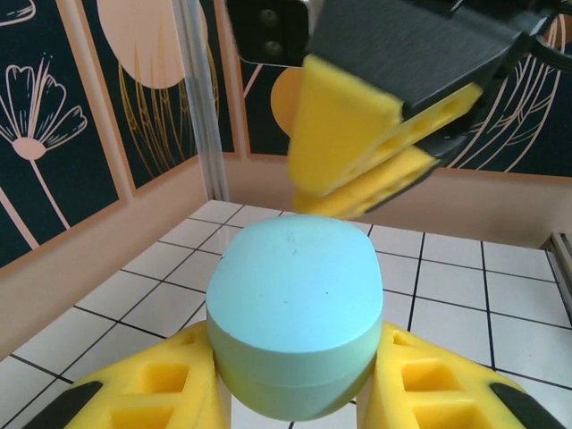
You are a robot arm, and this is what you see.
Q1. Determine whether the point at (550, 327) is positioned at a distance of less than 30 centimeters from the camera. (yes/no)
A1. no

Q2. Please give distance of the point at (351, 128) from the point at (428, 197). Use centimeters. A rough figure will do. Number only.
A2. 68

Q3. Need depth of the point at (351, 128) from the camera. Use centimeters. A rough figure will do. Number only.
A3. 10

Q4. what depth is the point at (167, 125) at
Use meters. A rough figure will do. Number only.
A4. 0.73

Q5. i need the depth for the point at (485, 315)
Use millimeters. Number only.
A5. 490

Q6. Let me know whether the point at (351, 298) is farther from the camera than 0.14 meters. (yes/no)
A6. no

